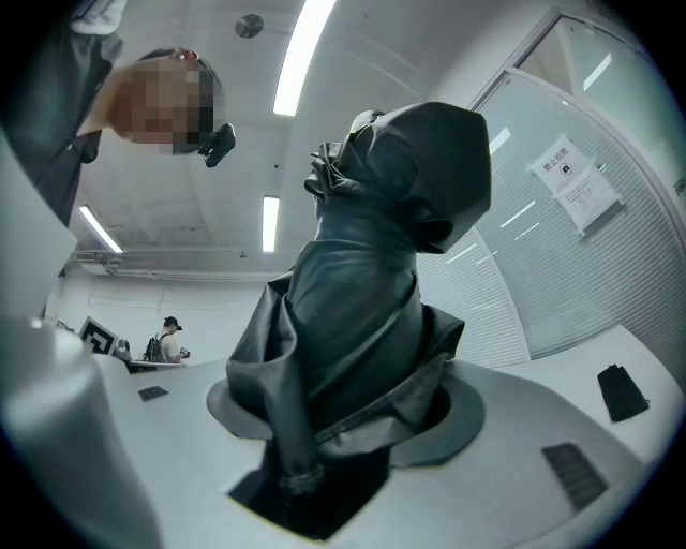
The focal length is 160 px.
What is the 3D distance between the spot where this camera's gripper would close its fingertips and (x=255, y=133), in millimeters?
2587

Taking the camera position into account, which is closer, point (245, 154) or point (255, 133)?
point (255, 133)

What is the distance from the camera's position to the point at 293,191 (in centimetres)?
246.8

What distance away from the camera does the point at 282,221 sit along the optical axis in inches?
116.87

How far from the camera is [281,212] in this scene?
2.798 metres

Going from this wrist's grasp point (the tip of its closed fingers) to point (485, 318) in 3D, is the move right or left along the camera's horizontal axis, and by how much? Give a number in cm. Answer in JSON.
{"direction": "right", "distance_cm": 85.9}

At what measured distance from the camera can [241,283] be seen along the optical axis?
2.992m

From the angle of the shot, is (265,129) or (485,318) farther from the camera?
(265,129)

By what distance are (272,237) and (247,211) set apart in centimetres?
100.8

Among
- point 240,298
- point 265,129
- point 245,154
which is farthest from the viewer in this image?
point 240,298

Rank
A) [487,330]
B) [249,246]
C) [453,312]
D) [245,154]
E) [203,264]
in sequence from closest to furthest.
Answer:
1. [487,330]
2. [453,312]
3. [245,154]
4. [203,264]
5. [249,246]

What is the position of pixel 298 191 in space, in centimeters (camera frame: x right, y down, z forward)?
(-76.0, -132.2, 248.0)

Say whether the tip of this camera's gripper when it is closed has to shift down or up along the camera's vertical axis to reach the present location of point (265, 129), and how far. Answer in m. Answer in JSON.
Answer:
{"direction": "up", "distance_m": 1.846}

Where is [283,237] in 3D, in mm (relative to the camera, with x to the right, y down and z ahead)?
(-1303, -724, 3316)

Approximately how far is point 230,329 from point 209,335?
385 millimetres

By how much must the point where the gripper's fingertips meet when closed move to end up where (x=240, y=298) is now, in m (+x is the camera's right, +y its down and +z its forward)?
(-2.016, 0.478, 2.732)

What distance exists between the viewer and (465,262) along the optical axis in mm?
920

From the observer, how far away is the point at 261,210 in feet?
8.744

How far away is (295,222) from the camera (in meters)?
3.057

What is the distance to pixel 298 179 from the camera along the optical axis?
7.523 ft

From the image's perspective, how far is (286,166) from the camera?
2059 mm

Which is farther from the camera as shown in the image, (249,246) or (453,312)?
(249,246)

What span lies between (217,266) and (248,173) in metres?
1.726

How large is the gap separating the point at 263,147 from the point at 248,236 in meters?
1.893

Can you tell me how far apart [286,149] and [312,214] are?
4.184 ft

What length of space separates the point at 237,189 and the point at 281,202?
0.767 meters

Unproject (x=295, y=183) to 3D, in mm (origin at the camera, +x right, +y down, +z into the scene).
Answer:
(-781, -1388, 2345)
